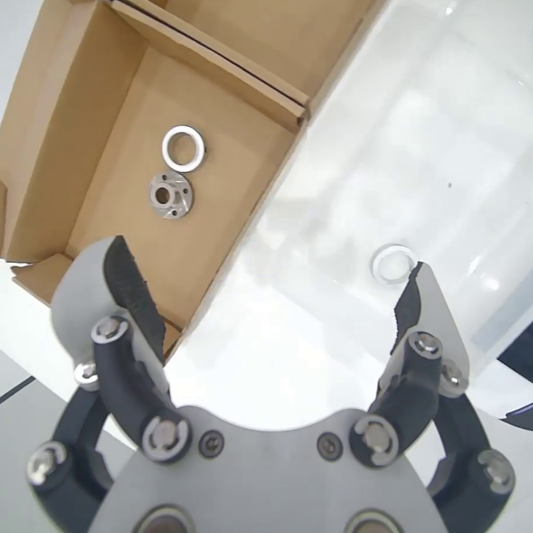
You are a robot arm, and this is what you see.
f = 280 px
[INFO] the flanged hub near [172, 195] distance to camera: 31.0 cm
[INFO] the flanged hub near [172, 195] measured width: 4.8 cm
